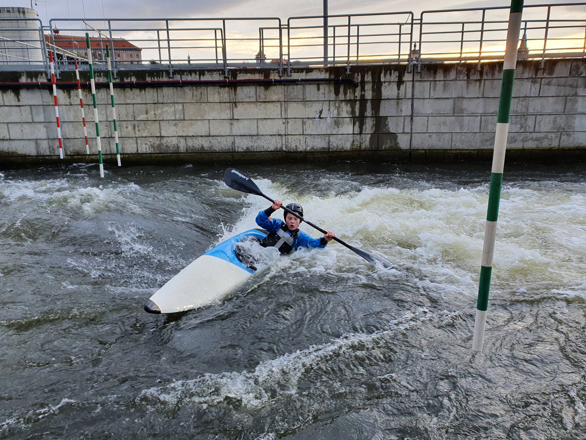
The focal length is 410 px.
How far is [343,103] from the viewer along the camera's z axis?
33.3 ft

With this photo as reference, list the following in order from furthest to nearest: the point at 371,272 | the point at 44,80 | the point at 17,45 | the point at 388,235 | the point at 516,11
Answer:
the point at 17,45
the point at 44,80
the point at 388,235
the point at 371,272
the point at 516,11

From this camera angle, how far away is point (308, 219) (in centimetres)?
647

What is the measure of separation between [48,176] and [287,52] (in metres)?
6.13

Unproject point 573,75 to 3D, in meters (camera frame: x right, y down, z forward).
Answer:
(6.68, -3.44, 9.80)

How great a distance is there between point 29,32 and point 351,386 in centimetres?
1631

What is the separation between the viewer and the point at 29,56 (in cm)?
1279

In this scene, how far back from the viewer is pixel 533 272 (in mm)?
4404

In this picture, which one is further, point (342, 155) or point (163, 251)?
point (342, 155)

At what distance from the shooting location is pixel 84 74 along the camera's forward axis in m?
9.81

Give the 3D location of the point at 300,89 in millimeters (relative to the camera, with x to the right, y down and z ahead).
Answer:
(182, -3221, 10081)

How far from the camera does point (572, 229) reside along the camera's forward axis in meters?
5.65

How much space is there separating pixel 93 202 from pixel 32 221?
0.98 metres

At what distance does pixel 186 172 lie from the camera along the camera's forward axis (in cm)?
949

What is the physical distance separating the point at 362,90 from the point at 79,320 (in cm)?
853

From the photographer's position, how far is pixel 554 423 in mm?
2336

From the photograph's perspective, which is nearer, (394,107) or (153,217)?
(153,217)

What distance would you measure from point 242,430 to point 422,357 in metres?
1.39

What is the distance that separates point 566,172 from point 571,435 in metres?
8.72

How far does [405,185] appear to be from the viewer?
830 cm

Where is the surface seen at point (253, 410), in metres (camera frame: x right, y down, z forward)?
(-0.23, 1.14, 2.44)

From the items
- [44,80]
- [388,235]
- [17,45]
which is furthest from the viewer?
[17,45]
